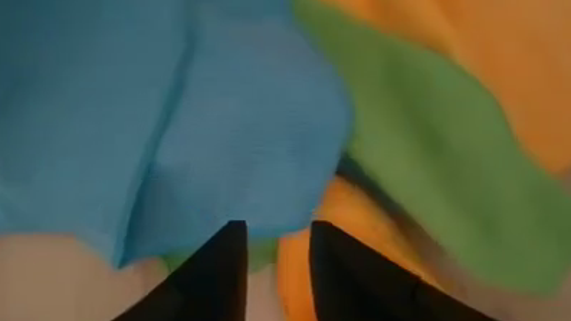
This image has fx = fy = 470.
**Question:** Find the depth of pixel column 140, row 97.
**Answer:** Approximately 259 millimetres.

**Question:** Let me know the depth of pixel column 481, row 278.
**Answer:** It's about 262 millimetres away.

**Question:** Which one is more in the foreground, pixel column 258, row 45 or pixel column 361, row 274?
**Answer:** pixel column 361, row 274

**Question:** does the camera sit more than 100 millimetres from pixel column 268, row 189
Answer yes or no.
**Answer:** Yes

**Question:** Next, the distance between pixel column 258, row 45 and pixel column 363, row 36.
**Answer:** Roughly 76 millimetres.

